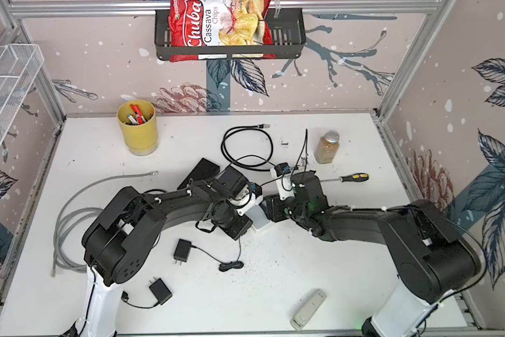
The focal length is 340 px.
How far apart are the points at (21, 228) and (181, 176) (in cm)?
49.8
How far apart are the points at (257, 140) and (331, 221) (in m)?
0.514
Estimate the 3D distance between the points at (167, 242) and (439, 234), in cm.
62.8
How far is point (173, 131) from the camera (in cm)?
117.0
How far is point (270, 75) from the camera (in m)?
1.173
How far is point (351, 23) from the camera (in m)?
1.018
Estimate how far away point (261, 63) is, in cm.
113.6
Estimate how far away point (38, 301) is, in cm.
83.8
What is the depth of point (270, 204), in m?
0.871
